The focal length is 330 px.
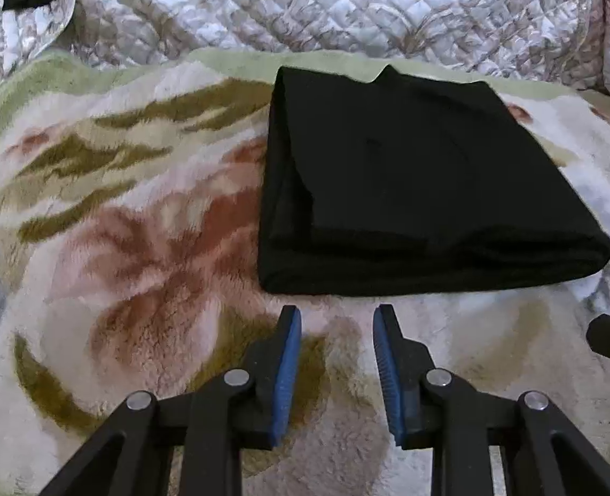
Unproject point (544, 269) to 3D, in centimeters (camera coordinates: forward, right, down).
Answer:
(14.7, 13.2, 1.4)

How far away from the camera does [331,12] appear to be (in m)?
0.32

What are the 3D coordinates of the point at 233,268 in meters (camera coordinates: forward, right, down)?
(0.162, -0.036, 0.010)

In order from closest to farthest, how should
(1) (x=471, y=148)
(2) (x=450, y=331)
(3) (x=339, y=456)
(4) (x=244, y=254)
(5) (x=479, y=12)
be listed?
(3) (x=339, y=456)
(2) (x=450, y=331)
(4) (x=244, y=254)
(1) (x=471, y=148)
(5) (x=479, y=12)

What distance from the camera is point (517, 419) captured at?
0.06 metres

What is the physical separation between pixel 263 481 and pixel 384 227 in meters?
0.12

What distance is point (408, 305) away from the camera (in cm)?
14.9

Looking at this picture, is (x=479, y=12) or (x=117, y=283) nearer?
(x=117, y=283)

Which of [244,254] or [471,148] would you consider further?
[471,148]

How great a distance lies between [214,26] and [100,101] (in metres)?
0.19

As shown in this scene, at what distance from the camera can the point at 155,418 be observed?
0.07 m

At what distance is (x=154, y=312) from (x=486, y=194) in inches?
7.48

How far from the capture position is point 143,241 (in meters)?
0.19

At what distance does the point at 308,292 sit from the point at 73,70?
394mm

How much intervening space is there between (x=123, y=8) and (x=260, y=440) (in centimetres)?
45.7

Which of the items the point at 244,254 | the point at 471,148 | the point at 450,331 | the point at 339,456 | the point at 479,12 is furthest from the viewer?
the point at 479,12

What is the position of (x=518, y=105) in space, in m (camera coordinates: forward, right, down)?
(0.294, 0.245, -0.164)

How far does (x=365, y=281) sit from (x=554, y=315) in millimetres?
112

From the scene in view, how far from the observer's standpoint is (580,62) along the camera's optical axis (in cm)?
33.7

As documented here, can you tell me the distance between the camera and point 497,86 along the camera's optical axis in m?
0.32

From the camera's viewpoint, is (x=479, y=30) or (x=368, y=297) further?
(x=479, y=30)

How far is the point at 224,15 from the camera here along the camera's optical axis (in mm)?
317

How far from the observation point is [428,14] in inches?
12.15
